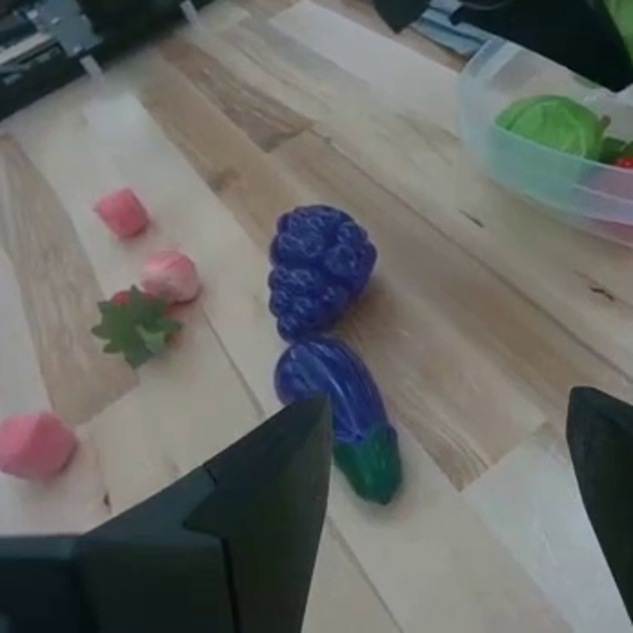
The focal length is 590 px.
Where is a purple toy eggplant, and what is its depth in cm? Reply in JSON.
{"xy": [322, 368], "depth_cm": 23.3}
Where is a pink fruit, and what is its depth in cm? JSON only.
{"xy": [31, 442], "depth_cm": 25.8}
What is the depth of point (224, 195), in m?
0.375
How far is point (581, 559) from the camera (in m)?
0.195
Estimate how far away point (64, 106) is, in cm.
52.6
